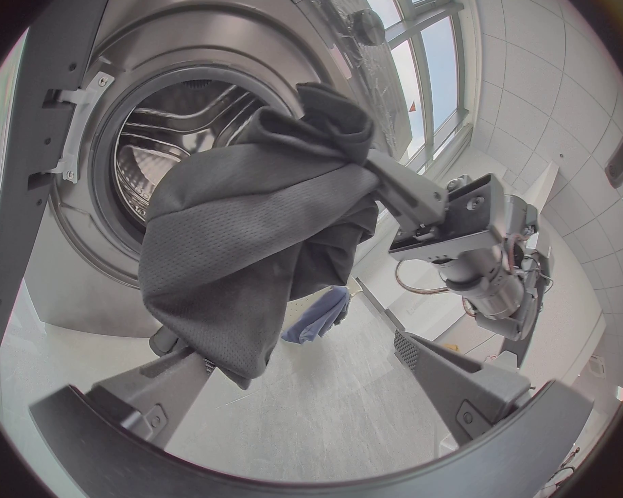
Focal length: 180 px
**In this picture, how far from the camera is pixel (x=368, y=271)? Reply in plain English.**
In camera coordinates, pixel (x=368, y=271) has a depth of 241.6 centimeters.

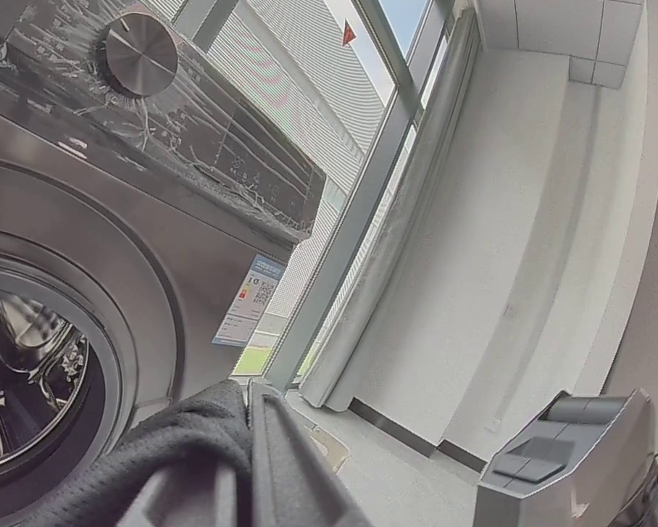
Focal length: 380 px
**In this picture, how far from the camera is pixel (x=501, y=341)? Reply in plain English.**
In camera coordinates, pixel (x=501, y=341) has a depth of 255.3 centimeters.

